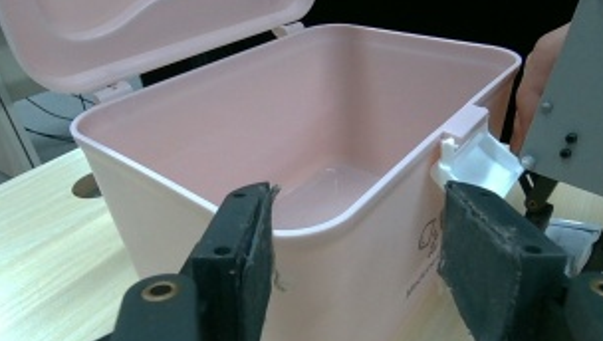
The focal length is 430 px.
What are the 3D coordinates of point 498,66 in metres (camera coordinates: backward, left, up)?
(-0.271, -0.126, 0.067)

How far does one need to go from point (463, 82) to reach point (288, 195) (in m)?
0.166

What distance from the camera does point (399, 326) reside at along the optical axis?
238 millimetres

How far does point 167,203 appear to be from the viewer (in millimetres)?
170

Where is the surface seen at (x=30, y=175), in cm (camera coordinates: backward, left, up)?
(-42.7, 26.1, -0.5)

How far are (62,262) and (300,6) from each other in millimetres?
260

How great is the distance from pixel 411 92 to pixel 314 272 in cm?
22.2

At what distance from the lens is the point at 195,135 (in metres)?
0.274

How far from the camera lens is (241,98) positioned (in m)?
0.296

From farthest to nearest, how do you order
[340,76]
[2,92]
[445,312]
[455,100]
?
1. [2,92]
2. [340,76]
3. [455,100]
4. [445,312]

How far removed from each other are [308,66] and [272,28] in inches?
1.58

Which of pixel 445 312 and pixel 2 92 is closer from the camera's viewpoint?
pixel 445 312

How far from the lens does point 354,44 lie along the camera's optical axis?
0.338 metres

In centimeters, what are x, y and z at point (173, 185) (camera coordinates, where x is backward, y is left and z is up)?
(-15.8, 4.6, -0.5)

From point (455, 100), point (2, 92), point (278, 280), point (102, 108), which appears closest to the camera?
point (278, 280)

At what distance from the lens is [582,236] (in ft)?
0.876

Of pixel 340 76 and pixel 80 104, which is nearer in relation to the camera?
pixel 340 76

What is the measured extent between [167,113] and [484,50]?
0.660 feet

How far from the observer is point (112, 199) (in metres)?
0.216

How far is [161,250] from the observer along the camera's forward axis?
8.11 inches

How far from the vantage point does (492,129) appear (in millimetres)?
250

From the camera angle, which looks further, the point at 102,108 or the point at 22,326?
the point at 22,326
